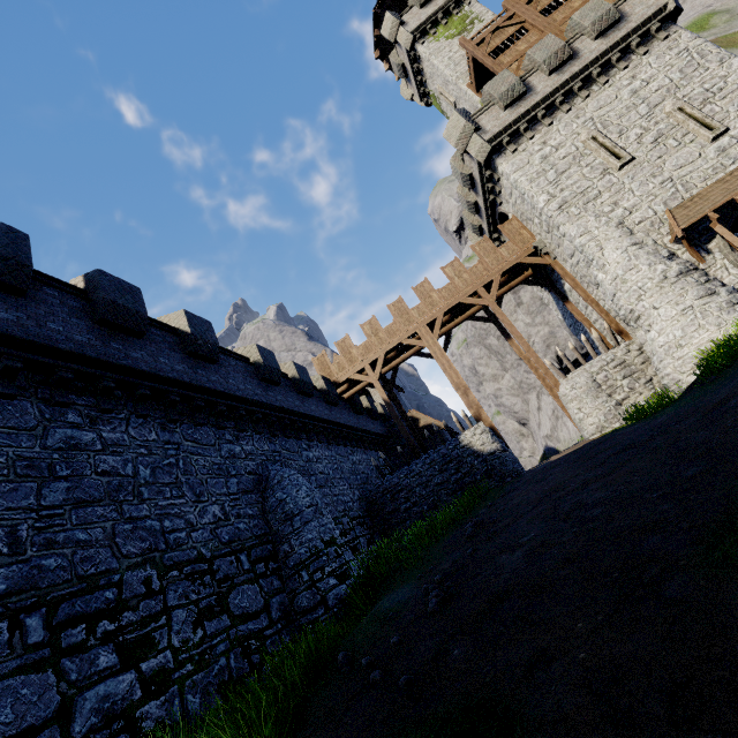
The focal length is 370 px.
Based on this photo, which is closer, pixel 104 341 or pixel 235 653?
pixel 235 653

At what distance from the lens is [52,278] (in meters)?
9.77

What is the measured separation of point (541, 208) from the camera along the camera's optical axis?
59.1 feet

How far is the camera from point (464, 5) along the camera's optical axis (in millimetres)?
26984

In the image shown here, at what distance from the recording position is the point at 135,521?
27.5 feet

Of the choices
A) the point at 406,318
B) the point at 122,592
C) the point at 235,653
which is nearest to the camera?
the point at 122,592

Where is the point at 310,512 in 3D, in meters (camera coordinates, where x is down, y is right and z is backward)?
(4.85, -1.97, -12.45)

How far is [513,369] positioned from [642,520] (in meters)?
51.3

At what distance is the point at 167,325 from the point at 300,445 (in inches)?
301

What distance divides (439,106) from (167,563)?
118ft

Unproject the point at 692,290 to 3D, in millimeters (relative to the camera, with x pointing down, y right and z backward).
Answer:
(-2999, 12279, -14008)

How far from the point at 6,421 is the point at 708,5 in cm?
7520

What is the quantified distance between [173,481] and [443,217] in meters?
81.0

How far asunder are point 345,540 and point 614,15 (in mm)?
27627

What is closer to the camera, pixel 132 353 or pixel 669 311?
pixel 132 353

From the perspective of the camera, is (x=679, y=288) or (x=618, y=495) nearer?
(x=618, y=495)

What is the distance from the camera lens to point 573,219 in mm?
16953

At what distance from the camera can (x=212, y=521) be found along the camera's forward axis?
10266 mm

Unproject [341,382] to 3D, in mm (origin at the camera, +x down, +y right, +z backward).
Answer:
(829, -1695, -23078)

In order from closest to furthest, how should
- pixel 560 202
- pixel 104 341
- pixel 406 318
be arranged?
pixel 104 341 < pixel 560 202 < pixel 406 318

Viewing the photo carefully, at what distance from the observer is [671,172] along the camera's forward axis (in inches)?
625

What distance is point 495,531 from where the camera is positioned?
8.72 meters

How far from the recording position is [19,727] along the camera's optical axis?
5.23 m
